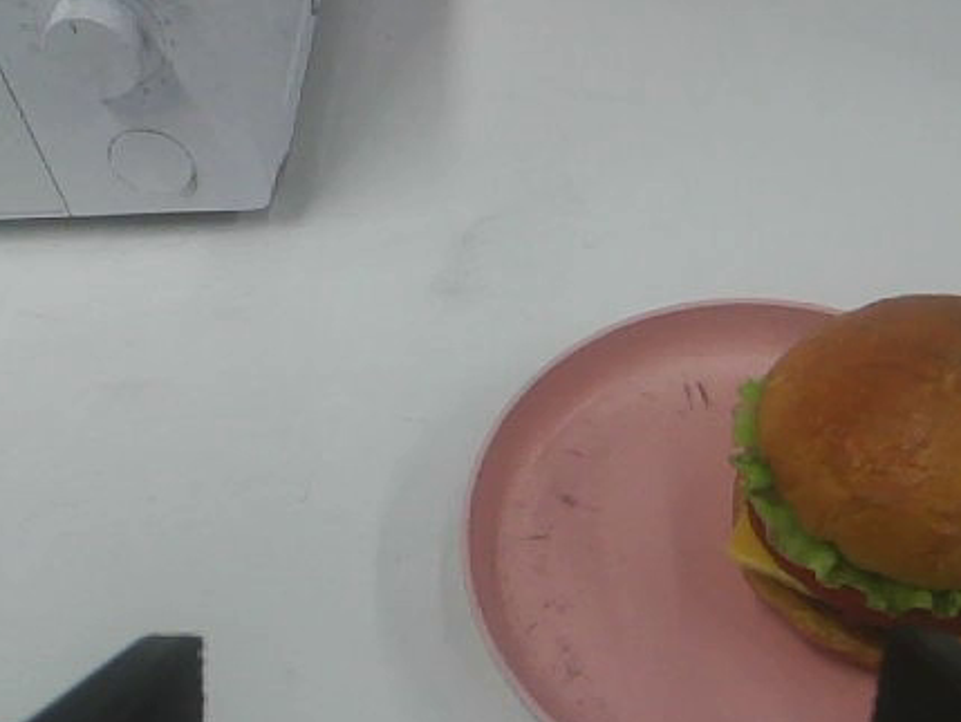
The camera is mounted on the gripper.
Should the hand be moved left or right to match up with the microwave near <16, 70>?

Hmm, left.

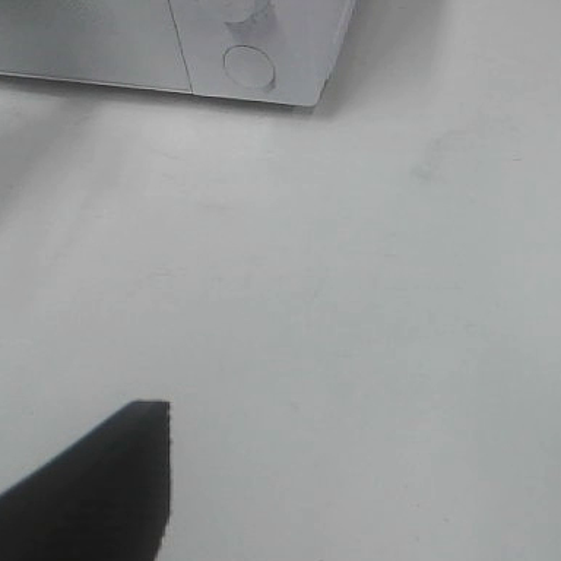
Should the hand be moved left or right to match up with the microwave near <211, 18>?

Hmm, left.

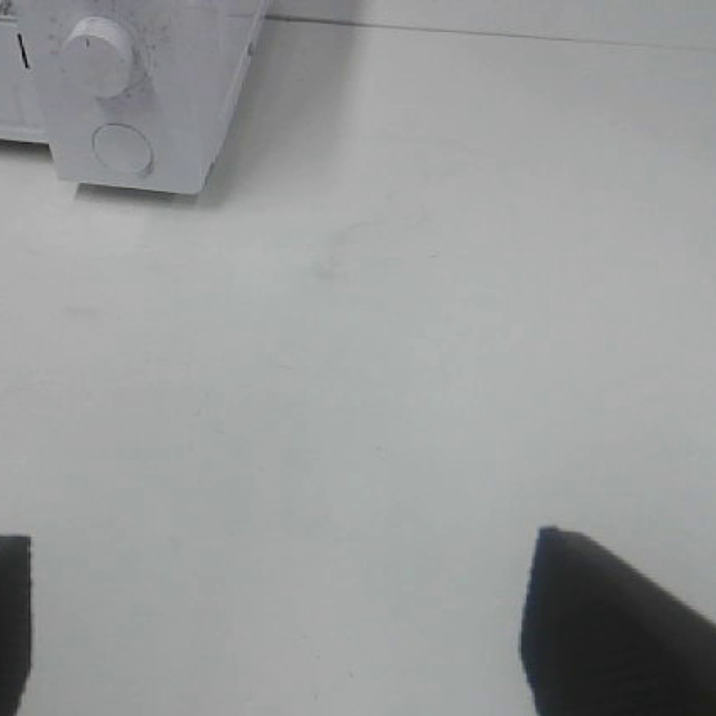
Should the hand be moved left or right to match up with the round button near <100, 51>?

Hmm, left.

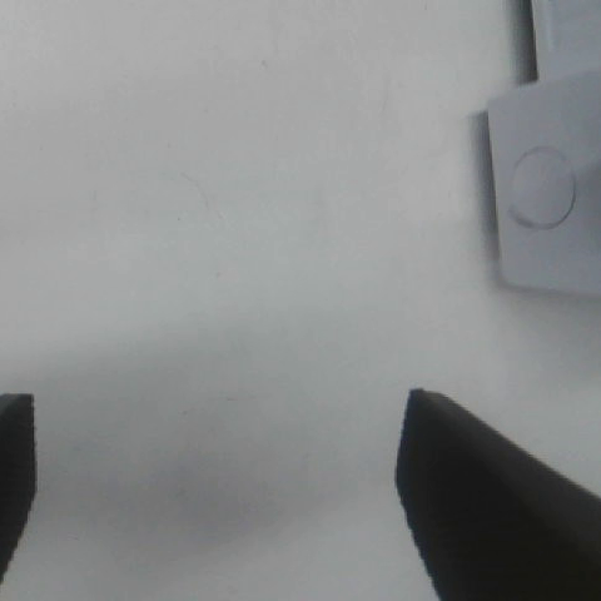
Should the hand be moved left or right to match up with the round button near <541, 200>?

Hmm, right.

